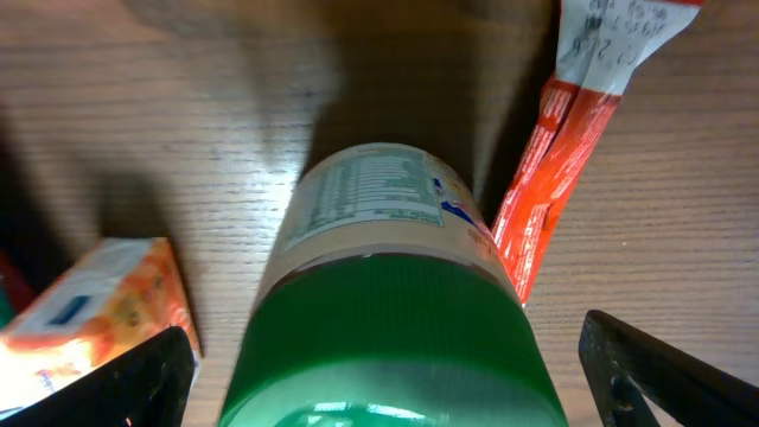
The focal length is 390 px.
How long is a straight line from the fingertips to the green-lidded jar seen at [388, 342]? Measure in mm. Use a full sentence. Distance from the claw tips to the green-lidded jar seen at [388, 342] is estimated at 40 mm.
